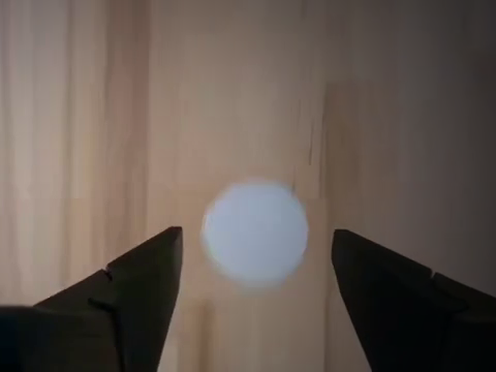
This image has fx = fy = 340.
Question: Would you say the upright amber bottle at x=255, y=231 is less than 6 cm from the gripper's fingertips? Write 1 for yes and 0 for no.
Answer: 1

